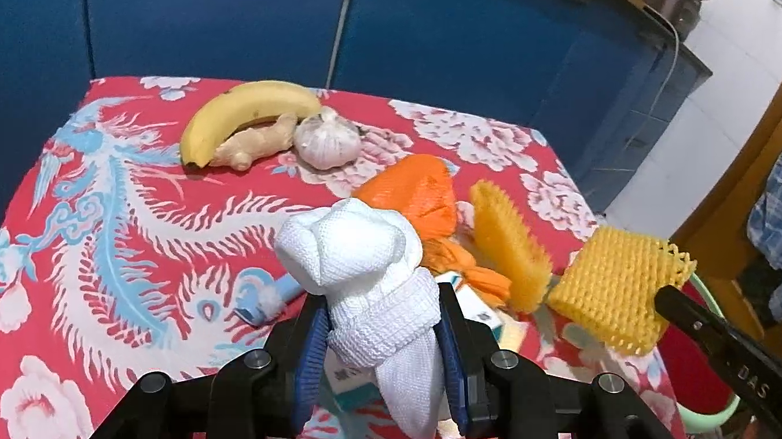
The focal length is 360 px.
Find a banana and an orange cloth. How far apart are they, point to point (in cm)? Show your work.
Banana: pixel (256, 102), depth ~ 29.1 cm
Orange cloth: pixel (417, 188), depth ~ 24.4 cm
Offset in the image plane ~ 15.5 cm
Depth offset = 29.1 - 24.4 = 4.7 cm
Straight-line distance = sqrt(offset in the image plane**2 + depth offset**2) = sqrt(15.5**2 + 4.7**2) = 16.2 cm
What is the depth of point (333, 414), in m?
0.160
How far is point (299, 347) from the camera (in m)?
0.081
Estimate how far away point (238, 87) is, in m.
0.285
